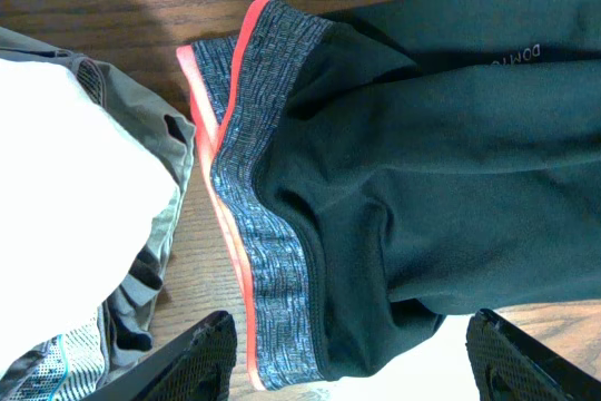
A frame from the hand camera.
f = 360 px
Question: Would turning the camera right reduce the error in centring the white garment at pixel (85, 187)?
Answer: no

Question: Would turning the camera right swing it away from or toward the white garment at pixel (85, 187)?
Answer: away from

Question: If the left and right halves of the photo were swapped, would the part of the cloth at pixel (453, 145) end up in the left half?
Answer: yes

